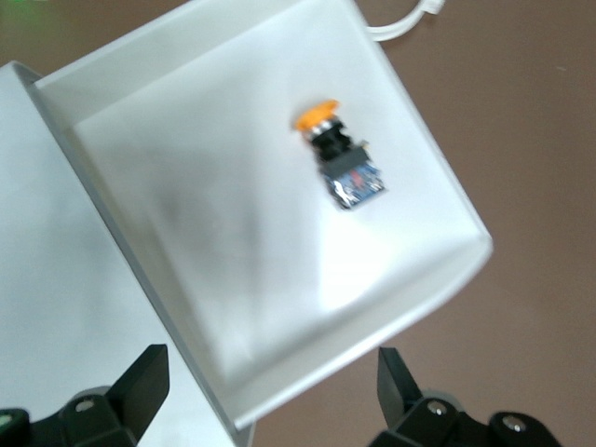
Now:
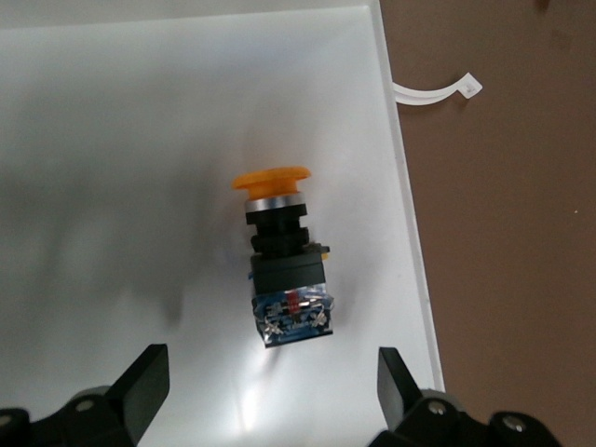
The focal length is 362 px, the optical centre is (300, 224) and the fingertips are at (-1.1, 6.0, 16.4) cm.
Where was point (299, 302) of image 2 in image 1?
[360, 177]
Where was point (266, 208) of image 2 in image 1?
[321, 132]
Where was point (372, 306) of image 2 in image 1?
[406, 168]
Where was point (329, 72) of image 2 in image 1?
[326, 38]
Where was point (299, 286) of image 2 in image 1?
[356, 168]
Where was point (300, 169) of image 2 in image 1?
[331, 103]
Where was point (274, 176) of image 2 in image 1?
[318, 113]
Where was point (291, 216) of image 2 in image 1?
[337, 131]
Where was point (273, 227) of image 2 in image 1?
[328, 140]
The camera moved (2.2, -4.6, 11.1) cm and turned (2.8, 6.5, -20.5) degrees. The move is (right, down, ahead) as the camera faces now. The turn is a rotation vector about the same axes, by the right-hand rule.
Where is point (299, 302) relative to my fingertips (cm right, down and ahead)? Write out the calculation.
In image 1: (360, 177)
Lens distortion: small
Without the rotation = (360, 177) rotated by (-2.8, -6.5, 20.5) degrees = (328, 211)
Shift in y = 211 - 302 = -91 px
Pixels from centre = 211 - 224 = -13 px
Depth = (focal length × move down - pixels from centre × move ahead) / shift = (362 × (-4.6) - (-13) × 11.1) / (-91) = (-1665.2 - (-144.3)) / (-91) = -1520.9 / (-91) = 16.7 cm
Right of the camera = (x - centre x) × depth / focal length = (299 - 300) × 16.7 / 362 = 0.0 cm
Down from the camera = (y - centre y) × depth / focal length = (302 - 224) × 16.7 / 362 = 3.6 cm
From the fingertips = (right, down, depth) - fingertips = (0.0, 3.6, 16.7) - (-1.1, 6.0, 16.4) = (1.1, -2.4, 0.3) cm
Between the fingers? no
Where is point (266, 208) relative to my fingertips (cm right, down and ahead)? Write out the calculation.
In image 1: (321, 132)
Lens distortion: small
Without the rotation = (321, 132) rotated by (-2.8, -6.5, 20.5) degrees = (308, 156)
Shift in y = 156 - 208 = -52 px
Pixels from centre = 156 - 224 = -68 px
Depth = (focal length × move down - pixels from centre × move ahead) / shift = (362 × (-4.6) - (-68) × 11.1) / (-52) = (-1665.2 - (-754.8)) / (-52) = -910.4 / (-52) = 17.5 cm
Right of the camera = (x - centre x) × depth / focal length = (266 - 300) × 17.5 / 362 = -1.6 cm
Down from the camera = (y - centre y) × depth / focal length = (208 - 224) × 17.5 / 362 = -0.8 cm
From the fingertips = (right, down, depth) - fingertips = (-1.6, -0.8, 17.5) - (-1.1, 6.0, 16.4) = (-0.5, -6.8, 1.1) cm
Between the fingers? no
